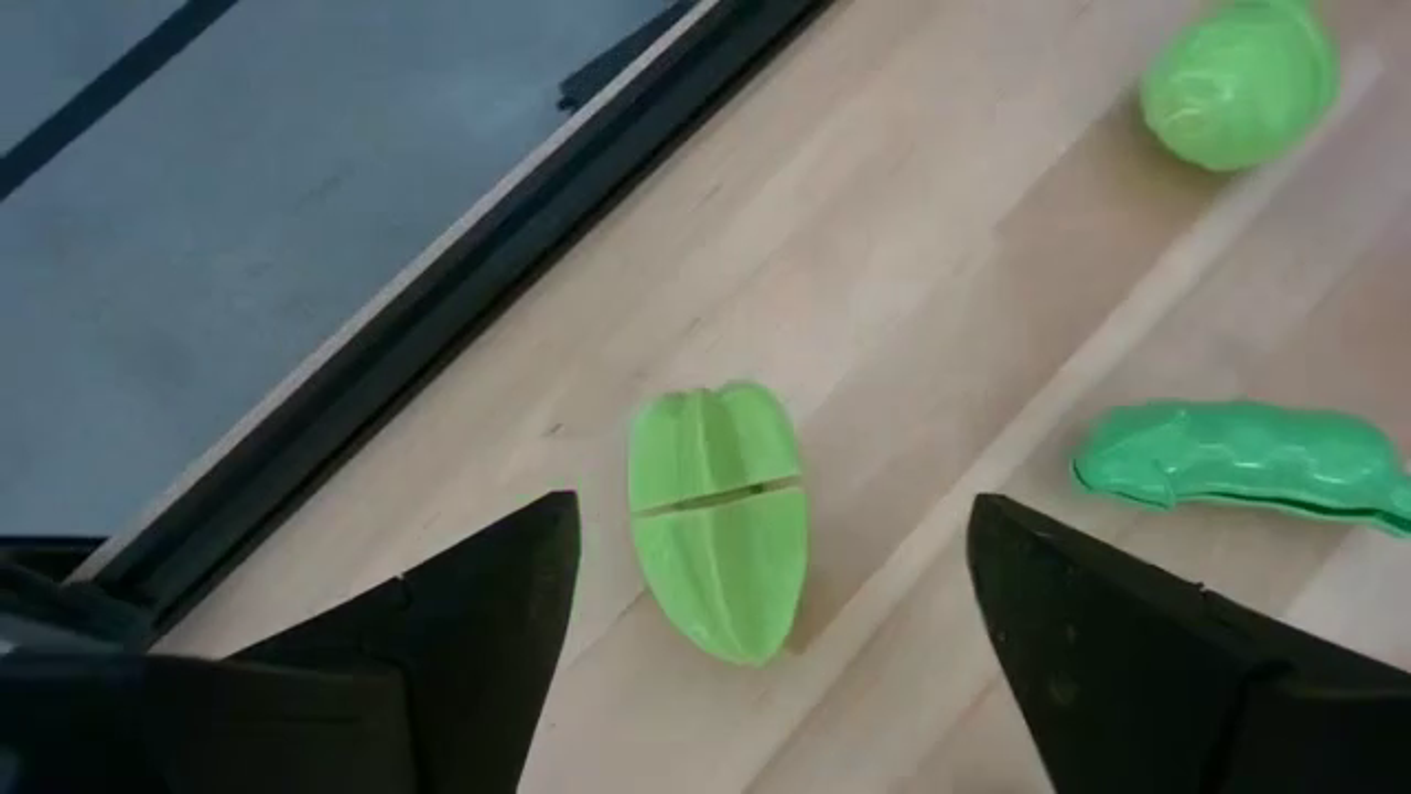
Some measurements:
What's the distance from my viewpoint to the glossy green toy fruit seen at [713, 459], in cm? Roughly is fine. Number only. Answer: 19
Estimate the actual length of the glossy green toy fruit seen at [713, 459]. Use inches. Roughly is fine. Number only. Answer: 3
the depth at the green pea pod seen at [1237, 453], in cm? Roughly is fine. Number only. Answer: 19
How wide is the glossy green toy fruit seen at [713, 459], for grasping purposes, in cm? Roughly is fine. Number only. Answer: 5
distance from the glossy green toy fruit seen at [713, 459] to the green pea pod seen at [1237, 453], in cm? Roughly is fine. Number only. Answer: 14
